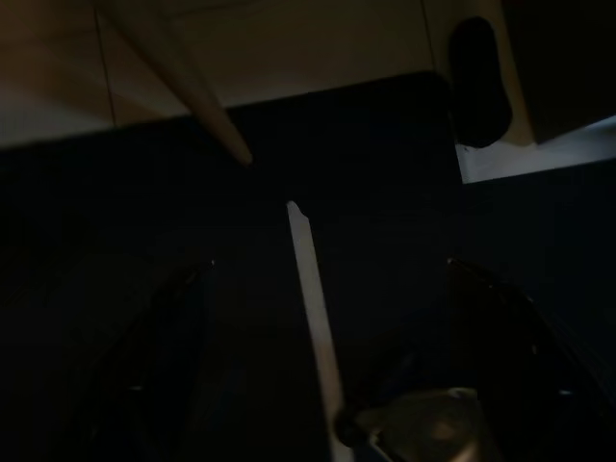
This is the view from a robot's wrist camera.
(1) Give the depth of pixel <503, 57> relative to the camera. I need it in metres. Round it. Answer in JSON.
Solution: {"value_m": 0.64}
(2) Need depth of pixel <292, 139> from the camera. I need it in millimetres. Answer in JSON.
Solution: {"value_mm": 631}
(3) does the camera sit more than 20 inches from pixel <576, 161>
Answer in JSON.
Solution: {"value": true}
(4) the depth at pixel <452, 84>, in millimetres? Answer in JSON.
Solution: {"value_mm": 641}
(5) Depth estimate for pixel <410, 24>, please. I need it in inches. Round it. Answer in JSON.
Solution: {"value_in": 26}
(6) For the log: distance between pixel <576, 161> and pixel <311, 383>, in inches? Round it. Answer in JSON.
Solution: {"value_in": 22}
